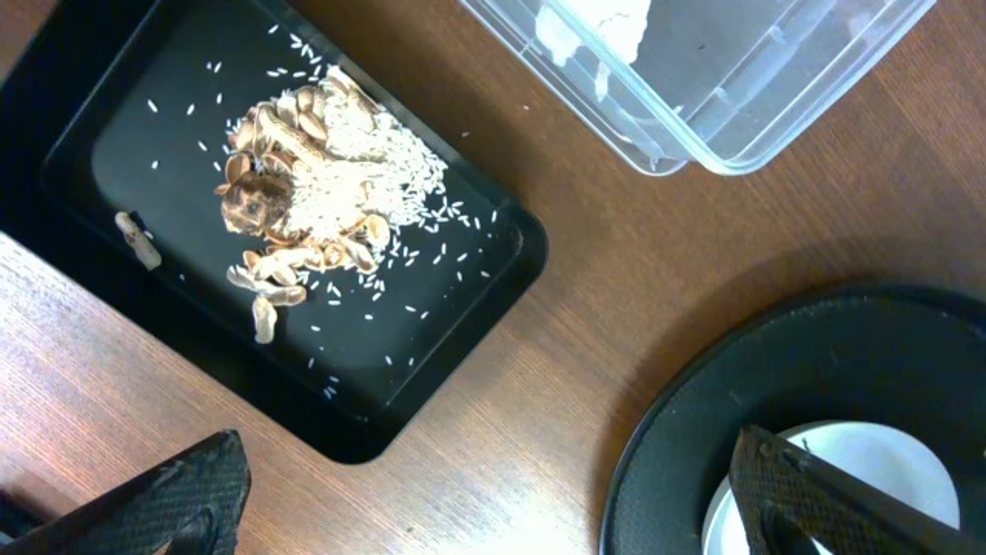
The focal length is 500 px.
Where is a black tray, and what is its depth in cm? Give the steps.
Location: (120, 53)
Edges: (160, 337), (352, 63)
Size in pixels = sqrt((352 - 160)**2 + (337 - 63)**2) = 335 px
Real size ~ 19.0 cm
Depth = focal length * real size / size in pixels = 500 * 19.0 / 335 = 28.4 cm
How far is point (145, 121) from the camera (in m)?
0.289
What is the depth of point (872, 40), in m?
0.211
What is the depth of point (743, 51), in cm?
30.4
